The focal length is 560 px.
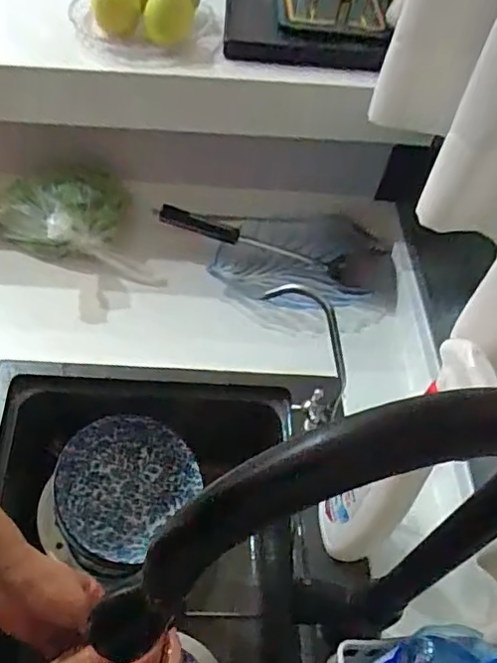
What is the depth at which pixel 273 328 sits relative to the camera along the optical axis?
83.8 centimetres

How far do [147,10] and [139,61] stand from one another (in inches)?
3.62

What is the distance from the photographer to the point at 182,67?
78.8cm

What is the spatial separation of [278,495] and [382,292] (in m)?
0.714

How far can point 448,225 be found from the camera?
63.0 cm

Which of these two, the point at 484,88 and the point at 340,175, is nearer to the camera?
the point at 484,88

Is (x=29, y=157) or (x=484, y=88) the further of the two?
(x=29, y=157)

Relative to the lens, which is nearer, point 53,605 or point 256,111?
point 53,605

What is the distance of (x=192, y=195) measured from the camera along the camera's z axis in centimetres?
96.0

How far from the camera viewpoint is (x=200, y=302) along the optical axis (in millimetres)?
855

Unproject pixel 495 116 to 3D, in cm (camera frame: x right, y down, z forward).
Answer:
(20.9, -17.5, 57.7)

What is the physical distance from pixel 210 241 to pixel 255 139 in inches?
5.70

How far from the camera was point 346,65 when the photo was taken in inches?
33.10

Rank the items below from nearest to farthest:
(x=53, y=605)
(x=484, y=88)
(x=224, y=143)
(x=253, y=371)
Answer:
1. (x=53, y=605)
2. (x=484, y=88)
3. (x=253, y=371)
4. (x=224, y=143)

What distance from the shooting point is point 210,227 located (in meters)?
0.891

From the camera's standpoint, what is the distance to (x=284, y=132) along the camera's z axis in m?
0.859

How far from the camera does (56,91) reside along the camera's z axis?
2.576 feet

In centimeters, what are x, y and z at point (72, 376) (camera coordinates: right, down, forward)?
(-23.8, 6.2, 73.4)

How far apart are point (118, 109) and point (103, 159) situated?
0.259 feet

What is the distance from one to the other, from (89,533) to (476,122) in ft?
1.806

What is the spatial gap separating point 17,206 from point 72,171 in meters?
0.094

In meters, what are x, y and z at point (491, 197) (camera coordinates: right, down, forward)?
(0.229, -0.117, 0.618)

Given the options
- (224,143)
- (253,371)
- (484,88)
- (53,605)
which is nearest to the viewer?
(53,605)
